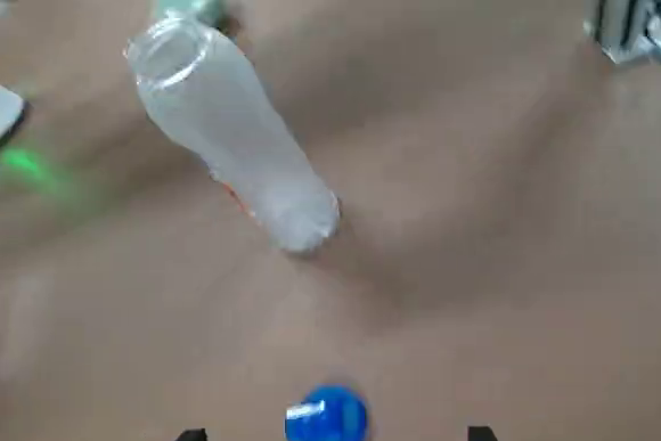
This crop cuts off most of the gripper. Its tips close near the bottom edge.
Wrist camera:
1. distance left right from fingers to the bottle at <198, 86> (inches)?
left 3.8 in
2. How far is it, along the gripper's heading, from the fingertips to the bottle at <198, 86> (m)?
around 0.137 m
